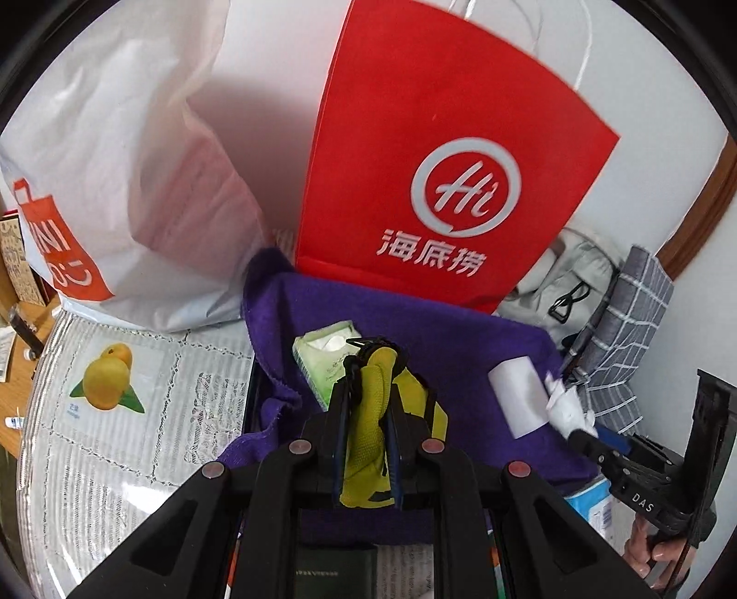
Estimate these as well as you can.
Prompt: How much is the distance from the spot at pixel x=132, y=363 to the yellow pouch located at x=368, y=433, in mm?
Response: Approximately 219 mm.

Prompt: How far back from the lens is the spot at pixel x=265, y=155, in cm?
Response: Around 25.3 cm.

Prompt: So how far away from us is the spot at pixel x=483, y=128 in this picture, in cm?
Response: Looks like 14.1 cm.

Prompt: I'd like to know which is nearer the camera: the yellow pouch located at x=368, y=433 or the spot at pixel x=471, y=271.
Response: It looks like the yellow pouch located at x=368, y=433 is nearer.

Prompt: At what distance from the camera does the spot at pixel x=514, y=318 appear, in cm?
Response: The depth is 32.9 cm.

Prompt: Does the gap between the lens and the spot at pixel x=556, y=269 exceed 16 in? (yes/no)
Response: no

